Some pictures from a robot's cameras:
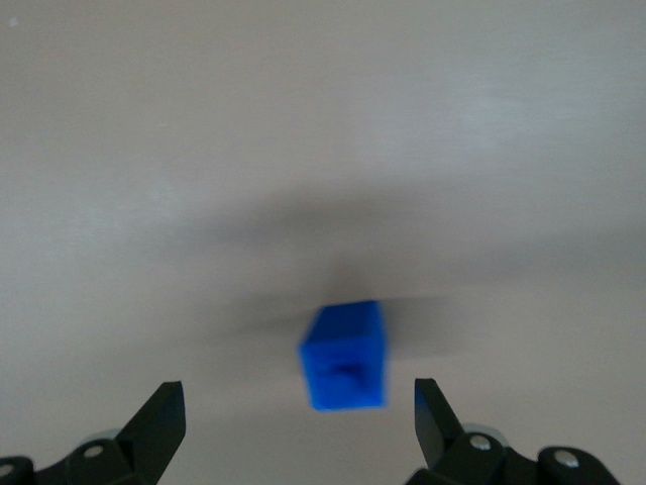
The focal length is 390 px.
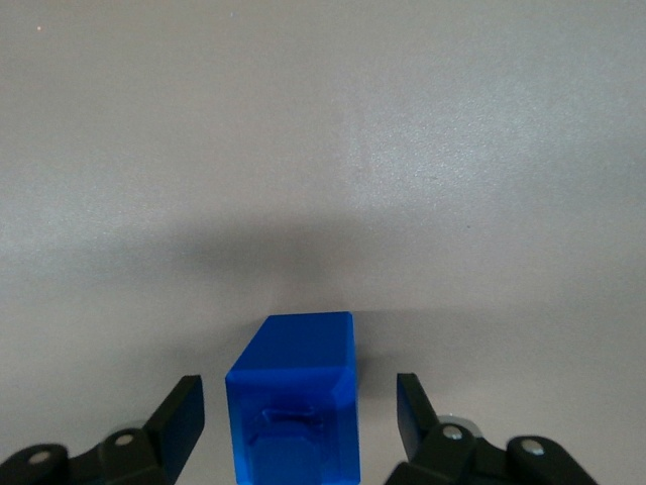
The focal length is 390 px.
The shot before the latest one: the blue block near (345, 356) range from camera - 23.8 centimetres
